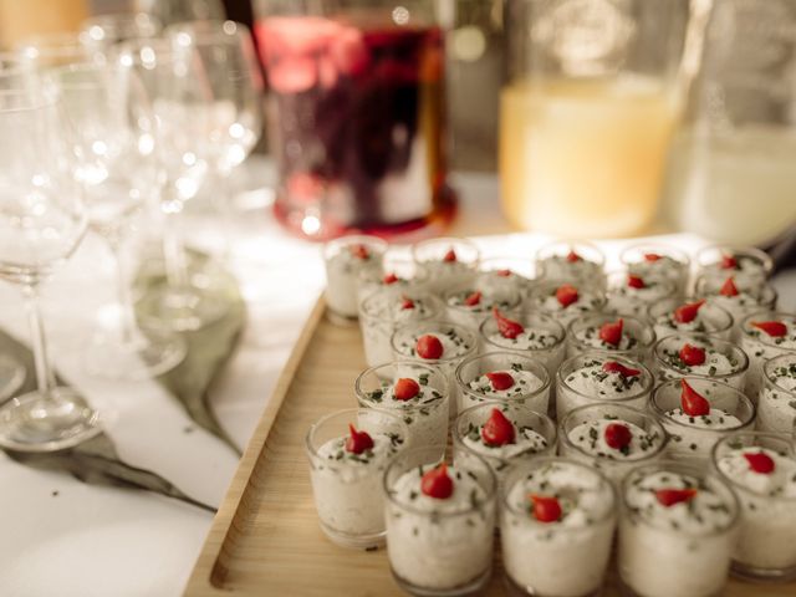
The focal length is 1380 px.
width of the orange juice in scene = 5.0 inches
the glass cup rim near (680, 472) longest visible dimension = 2.2 inches
the wine glass near (116, 202) estimated length = 7.2 inches
the glass shot cup near (352, 474) size along longest axis = 2.6 inches
viewer distance to the glass shot cup near (352, 474) = 25.4 inches
less depth (the orange juice vs the glass cup rim near (680, 472)) = The glass cup rim
the wine glass near (116, 202) distance from lens = 31.6 inches
